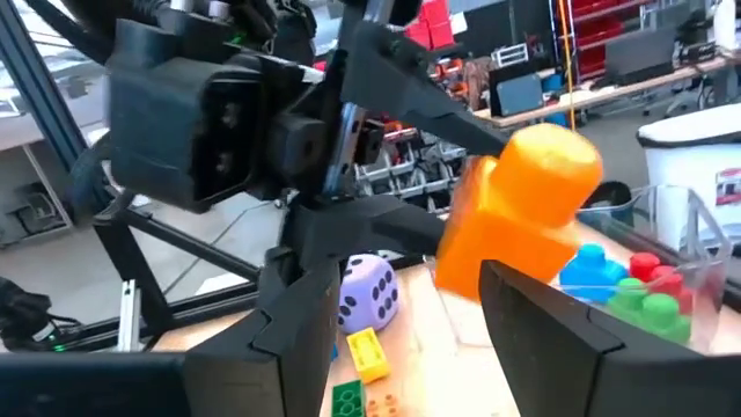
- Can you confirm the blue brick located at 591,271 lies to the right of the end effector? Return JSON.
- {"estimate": true}
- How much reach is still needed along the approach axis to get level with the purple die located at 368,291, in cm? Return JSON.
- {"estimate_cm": 29.8}
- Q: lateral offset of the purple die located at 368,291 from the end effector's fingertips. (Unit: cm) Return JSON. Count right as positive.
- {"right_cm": -1.6}
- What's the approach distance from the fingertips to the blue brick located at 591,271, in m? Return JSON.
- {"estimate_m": 0.256}
